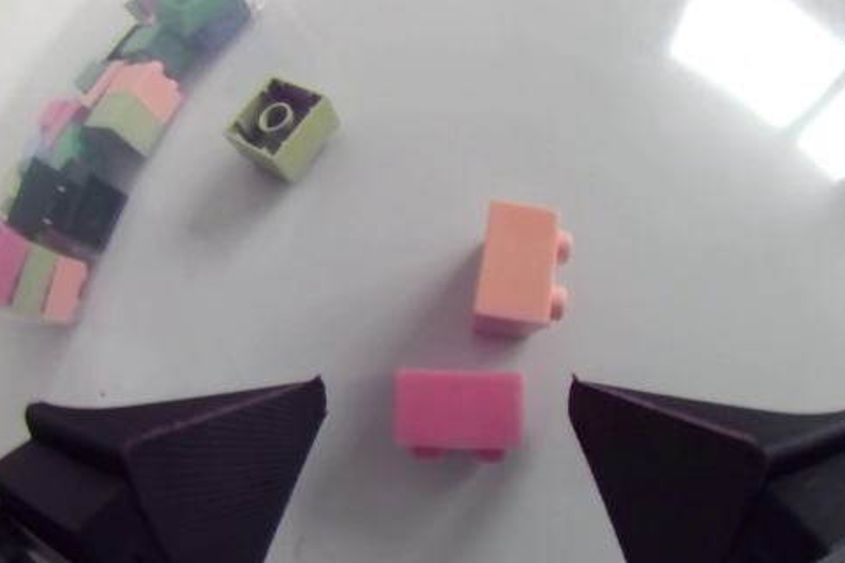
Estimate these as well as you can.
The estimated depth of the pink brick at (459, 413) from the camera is 9 cm.
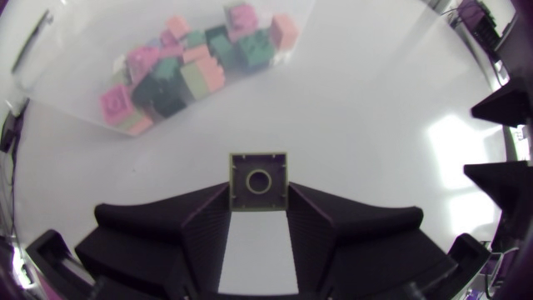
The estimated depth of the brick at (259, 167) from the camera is 10 cm.
